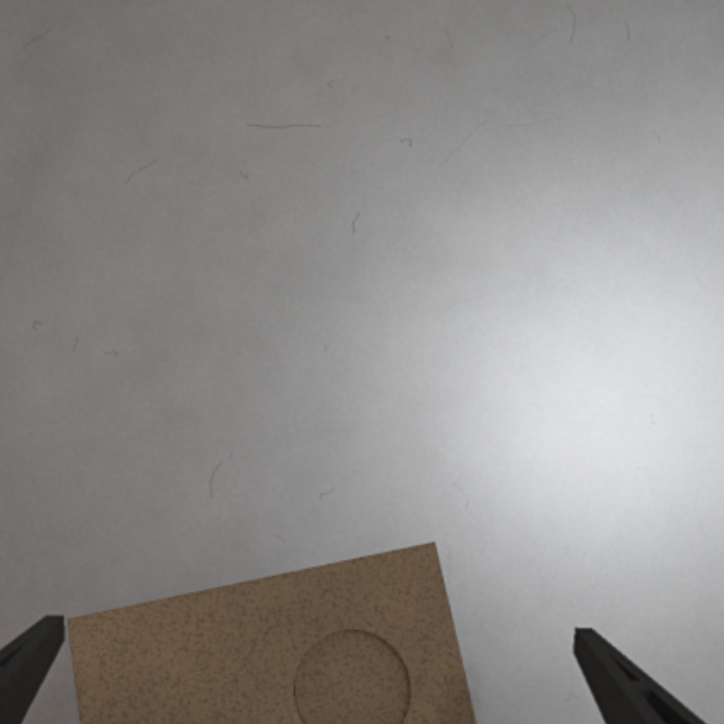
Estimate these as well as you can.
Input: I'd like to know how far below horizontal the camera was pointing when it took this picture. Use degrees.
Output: 75 degrees
